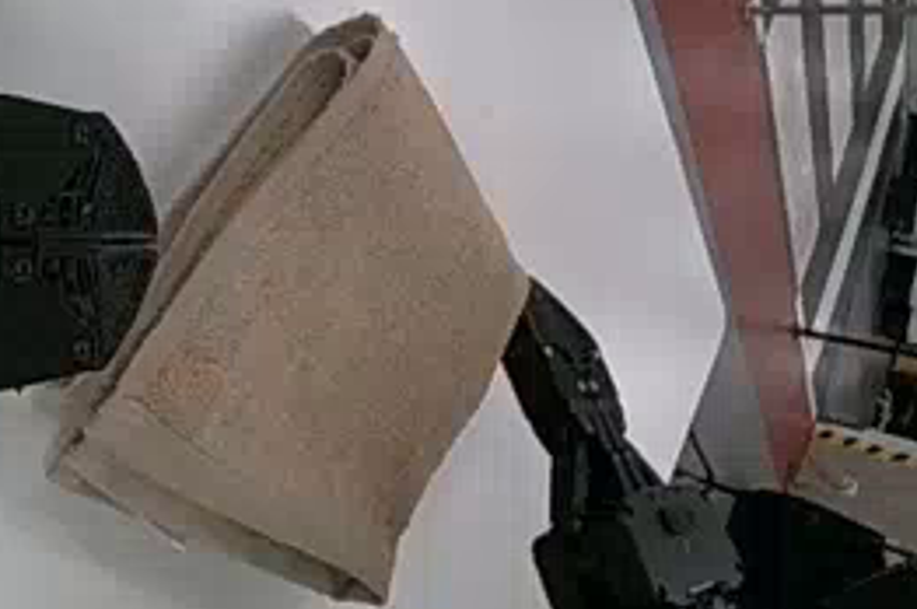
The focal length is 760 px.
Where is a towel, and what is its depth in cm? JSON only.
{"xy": [316, 313], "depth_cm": 30.5}
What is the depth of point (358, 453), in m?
0.339
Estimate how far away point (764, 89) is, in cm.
369.4
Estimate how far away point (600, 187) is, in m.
0.570
